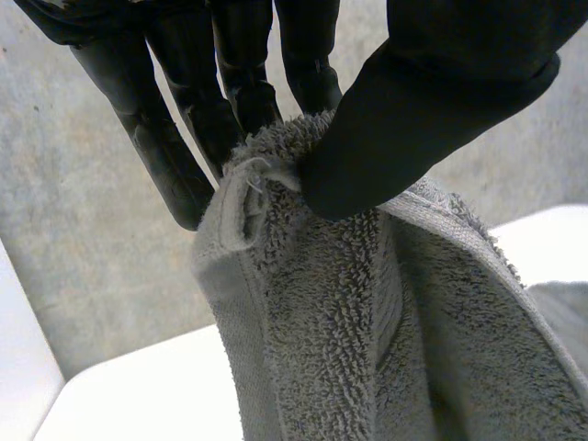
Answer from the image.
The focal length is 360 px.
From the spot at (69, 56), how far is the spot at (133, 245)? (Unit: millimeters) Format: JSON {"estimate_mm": 336}
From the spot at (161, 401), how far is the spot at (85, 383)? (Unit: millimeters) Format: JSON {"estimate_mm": 199}
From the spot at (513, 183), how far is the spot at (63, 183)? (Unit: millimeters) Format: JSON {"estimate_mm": 973}
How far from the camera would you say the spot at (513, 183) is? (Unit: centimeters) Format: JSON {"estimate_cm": 88}
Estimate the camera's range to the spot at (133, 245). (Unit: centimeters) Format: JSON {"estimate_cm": 67}
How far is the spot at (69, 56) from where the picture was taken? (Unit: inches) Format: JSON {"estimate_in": 23}
